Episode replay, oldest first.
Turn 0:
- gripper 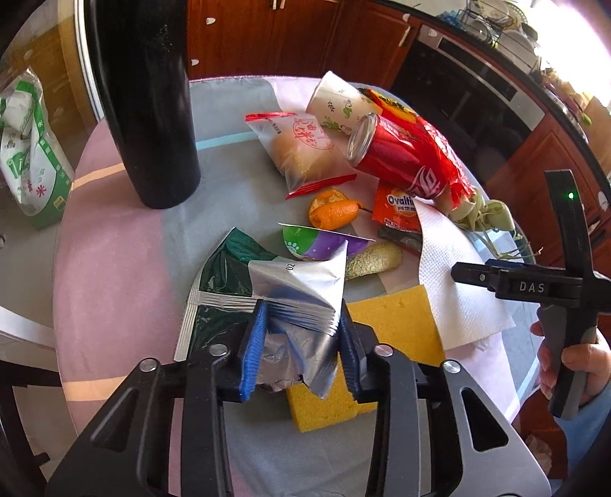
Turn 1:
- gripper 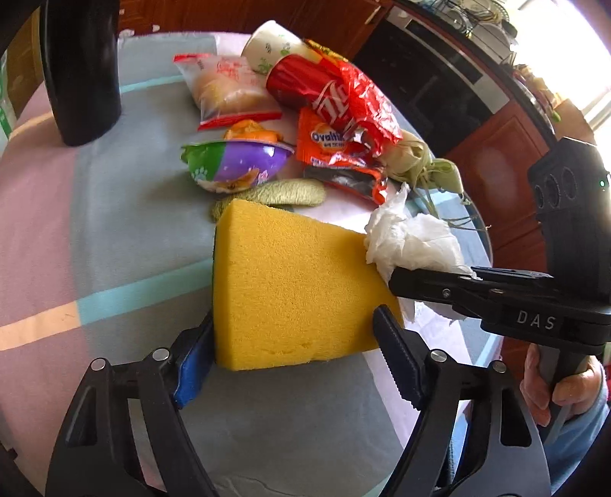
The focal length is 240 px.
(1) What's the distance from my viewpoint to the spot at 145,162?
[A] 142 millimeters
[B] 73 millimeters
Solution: [A] 142 millimeters
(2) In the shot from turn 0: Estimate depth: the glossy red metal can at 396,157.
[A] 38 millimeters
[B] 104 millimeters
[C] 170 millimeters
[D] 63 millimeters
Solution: [C] 170 millimeters
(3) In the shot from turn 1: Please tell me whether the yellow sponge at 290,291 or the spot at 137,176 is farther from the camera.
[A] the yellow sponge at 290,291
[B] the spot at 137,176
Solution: [B] the spot at 137,176
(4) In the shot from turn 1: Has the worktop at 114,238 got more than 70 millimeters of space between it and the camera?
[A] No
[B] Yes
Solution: [B] Yes
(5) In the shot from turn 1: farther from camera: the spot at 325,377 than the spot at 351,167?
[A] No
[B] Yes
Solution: [A] No
